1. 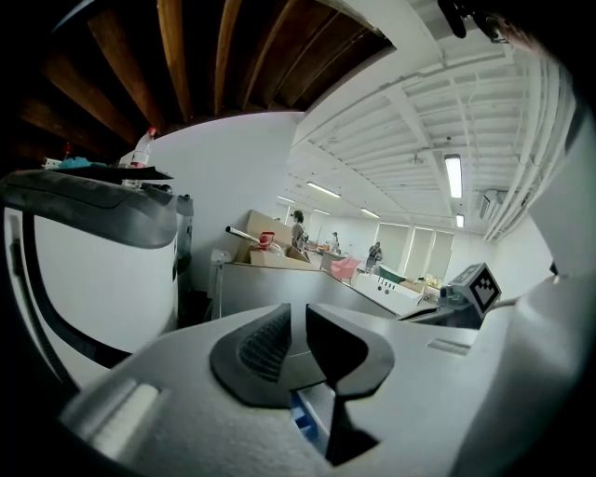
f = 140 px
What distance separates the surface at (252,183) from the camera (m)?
By my estimate, the surface at (252,183) is 1.47 meters from the camera.
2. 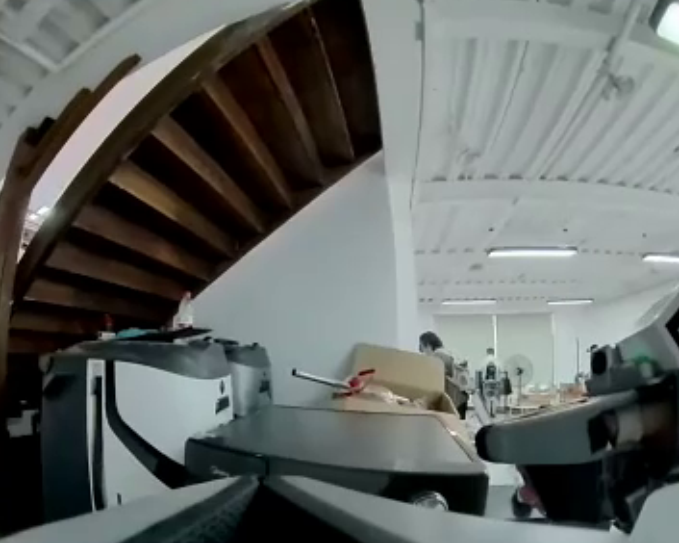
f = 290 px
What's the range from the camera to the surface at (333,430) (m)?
Seen from the camera, the surface at (333,430) lies at a depth of 0.69 meters.
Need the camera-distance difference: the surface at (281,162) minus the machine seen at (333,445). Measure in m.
Measured from the camera, the surface at (281,162) sits behind the machine seen at (333,445) by 1.36 meters.
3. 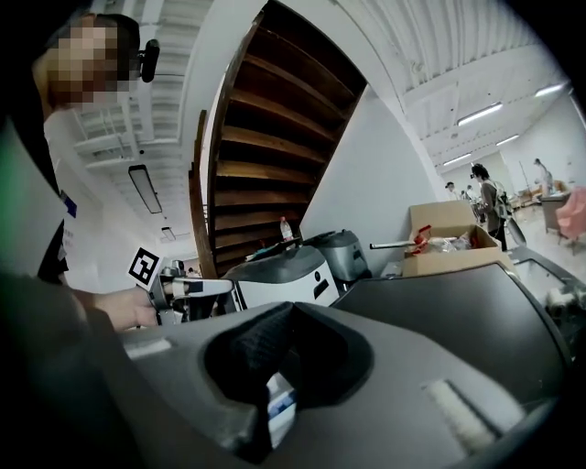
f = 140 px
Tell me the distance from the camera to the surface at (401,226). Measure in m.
The distance between the lens and the surface at (401,226) is 1.20 meters.
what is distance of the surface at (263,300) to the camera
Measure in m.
The camera sees the surface at (263,300) at a depth of 0.57 meters.
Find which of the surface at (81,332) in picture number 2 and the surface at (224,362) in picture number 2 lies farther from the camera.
For the surface at (81,332) in picture number 2 versus the surface at (224,362) in picture number 2, the deeper object is the surface at (81,332) in picture number 2.
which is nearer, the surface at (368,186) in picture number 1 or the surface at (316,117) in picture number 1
In the comparison between the surface at (368,186) in picture number 1 and the surface at (316,117) in picture number 1, the closer to the camera is the surface at (316,117) in picture number 1.
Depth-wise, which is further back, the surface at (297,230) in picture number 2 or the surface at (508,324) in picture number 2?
Of the two, the surface at (297,230) in picture number 2 and the surface at (508,324) in picture number 2, the farther is the surface at (508,324) in picture number 2.
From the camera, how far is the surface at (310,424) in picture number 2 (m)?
Measured from the camera, the surface at (310,424) in picture number 2 is 0.74 meters away.
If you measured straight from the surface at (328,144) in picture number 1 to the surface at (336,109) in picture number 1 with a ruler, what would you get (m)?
Taking depth into account, the surface at (328,144) in picture number 1 and the surface at (336,109) in picture number 1 are 1.14 meters apart.
